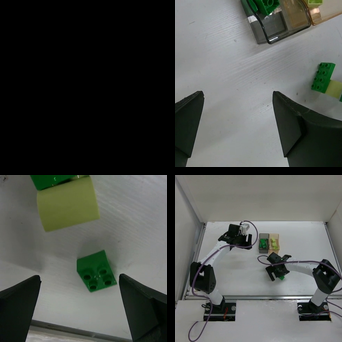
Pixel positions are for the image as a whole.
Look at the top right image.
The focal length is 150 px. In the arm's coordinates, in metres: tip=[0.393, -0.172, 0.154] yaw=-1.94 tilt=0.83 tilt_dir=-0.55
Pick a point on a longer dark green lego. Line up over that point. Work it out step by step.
Longer dark green lego: pixel (323, 76)
Spot straight below the gripper: (225, 81)
Offset right in the picture ≈ 0.199 m
Offset up in the picture ≈ 0.005 m
Picture right, in the arm's axes = (cos(yaw), sin(yaw)) = (cos(-1.94), sin(-1.94)) = (-0.361, -0.933)
Picture up, in the arm's axes = (-sin(yaw), cos(yaw)) = (0.933, -0.361)
Move = offset right * picture right + offset up * picture up = 0.199 * (-0.361, -0.933) + 0.005 * (0.933, -0.361) = (-0.067, -0.187) m
Goal = tip + move = (0.393, -0.172) + (-0.067, -0.187) = (0.326, -0.359) m
Distance to move = sqrt((-0.067)^2 + (-0.187)^2) = 0.199 m
Lined up before moving (within 0.02 m)? 0.199 >= 0.02, so no
